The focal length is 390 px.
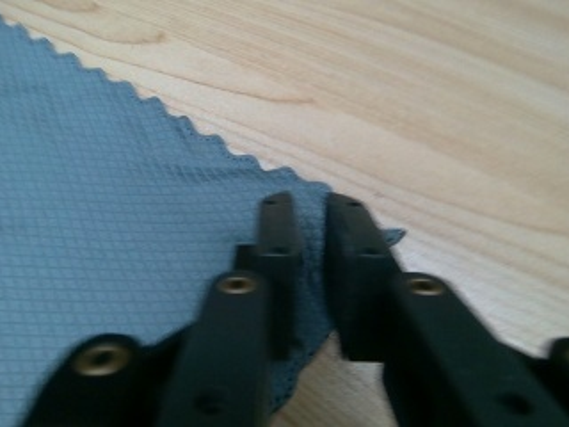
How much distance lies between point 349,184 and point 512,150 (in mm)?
62

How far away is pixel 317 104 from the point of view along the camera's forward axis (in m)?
0.141

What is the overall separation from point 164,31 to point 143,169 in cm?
7.6

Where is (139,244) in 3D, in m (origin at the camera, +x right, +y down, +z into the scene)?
(-0.037, 0.008, 0.097)

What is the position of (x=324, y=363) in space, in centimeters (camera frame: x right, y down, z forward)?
(1.0, 3.8, 9.9)

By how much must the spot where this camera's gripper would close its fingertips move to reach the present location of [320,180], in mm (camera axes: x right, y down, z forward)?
(5, -17, 15)

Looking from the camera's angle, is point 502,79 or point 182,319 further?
point 502,79

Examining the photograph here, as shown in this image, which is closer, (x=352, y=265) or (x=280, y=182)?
(x=352, y=265)

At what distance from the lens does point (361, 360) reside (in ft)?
0.255

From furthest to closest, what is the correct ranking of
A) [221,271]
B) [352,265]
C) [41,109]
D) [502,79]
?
1. [502,79]
2. [41,109]
3. [221,271]
4. [352,265]

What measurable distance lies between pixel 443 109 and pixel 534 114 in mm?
35

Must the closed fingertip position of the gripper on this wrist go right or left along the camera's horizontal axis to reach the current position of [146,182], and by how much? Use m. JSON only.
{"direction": "left", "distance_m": 0.045}

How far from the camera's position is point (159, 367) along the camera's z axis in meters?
0.061

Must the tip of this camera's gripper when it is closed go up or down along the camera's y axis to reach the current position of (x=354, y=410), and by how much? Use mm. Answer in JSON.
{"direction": "down", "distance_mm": 44}

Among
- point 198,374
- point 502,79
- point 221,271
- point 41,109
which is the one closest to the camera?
point 198,374

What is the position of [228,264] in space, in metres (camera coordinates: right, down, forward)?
(-0.014, 0.013, 0.096)

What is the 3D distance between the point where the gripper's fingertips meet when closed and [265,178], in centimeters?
2.0

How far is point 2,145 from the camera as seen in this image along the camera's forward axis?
109 millimetres

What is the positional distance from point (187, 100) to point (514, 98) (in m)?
0.124

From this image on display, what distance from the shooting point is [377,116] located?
0.461 feet

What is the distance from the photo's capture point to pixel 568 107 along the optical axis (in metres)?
0.149

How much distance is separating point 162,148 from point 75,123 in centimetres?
2.9

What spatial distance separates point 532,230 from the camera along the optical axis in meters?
0.124

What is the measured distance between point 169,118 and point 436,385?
10.5 centimetres

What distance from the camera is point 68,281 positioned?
92 mm

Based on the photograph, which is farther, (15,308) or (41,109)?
(41,109)

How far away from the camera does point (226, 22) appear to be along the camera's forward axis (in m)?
0.157
